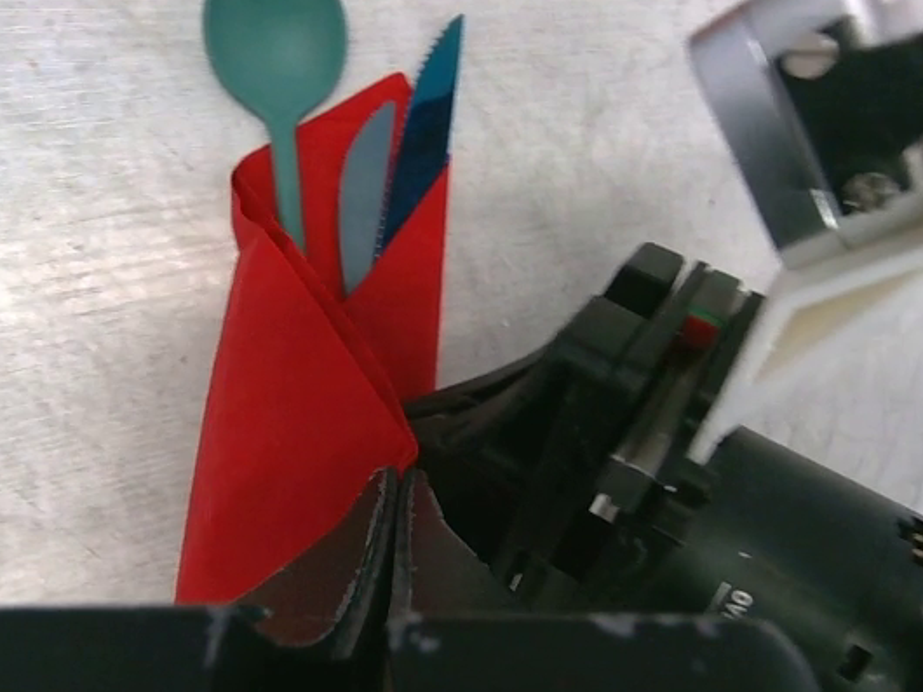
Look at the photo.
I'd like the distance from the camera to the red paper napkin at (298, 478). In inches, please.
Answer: The depth is 6.9 inches.
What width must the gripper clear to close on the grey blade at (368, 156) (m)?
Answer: 0.014 meters wide.
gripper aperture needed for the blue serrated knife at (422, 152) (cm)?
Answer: About 1.6 centimeters, judging by the image.
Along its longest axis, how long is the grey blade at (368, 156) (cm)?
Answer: 5.8 centimeters, roughly.
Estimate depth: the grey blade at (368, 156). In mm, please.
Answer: It's roughly 218 millimeters from the lens.
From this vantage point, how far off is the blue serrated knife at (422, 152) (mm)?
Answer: About 224 millimeters from the camera.
